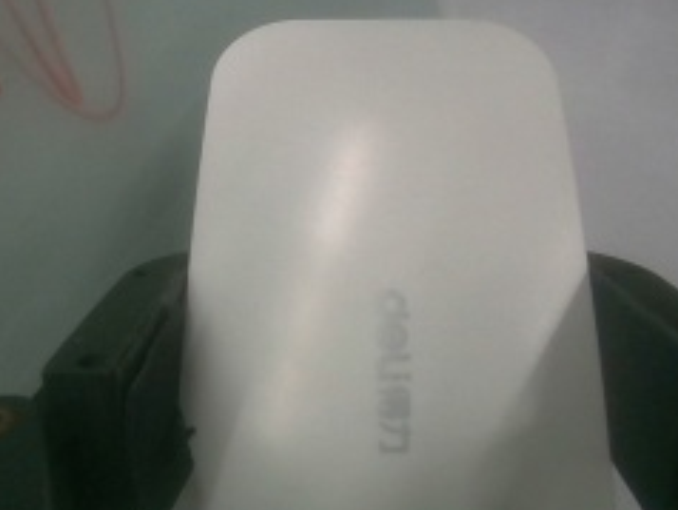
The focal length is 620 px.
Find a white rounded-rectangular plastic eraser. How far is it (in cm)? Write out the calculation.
Location: (394, 388)
Edges: (189, 309), (591, 309)
Size in the image = 591 - 189 = 402 px
Actual size ≈ 5.6 cm
Distance = focal length × actual size / size in the image = 620 × 5.6 / 402 = 8.6 cm
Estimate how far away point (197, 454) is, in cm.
8.1
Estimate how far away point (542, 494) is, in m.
0.079
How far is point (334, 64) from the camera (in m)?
0.095
